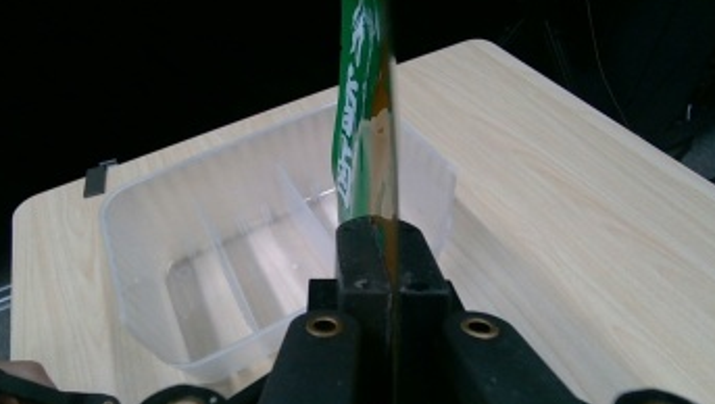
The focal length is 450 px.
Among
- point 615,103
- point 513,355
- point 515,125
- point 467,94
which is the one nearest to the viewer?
point 513,355

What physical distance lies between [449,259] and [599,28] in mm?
1222

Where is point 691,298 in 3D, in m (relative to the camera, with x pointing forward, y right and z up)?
(0.347, 0.246, -0.072)

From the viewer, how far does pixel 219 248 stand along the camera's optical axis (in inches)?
15.10

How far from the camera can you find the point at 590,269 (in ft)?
1.21

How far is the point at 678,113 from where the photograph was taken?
126.4 cm

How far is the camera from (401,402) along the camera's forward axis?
0.08 metres

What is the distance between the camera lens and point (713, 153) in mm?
1444

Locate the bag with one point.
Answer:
(361, 125)

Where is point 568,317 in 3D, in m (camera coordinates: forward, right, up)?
(0.342, 0.155, -0.086)

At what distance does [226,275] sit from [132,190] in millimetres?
105

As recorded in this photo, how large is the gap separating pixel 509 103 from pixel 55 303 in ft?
1.64

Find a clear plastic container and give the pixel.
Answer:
(201, 240)

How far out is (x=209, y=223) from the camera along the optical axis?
0.39m

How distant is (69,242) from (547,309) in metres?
0.43

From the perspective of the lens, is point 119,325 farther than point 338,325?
Yes

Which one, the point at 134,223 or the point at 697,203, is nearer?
the point at 134,223

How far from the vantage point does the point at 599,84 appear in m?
1.37

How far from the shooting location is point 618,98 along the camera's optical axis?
1366 millimetres
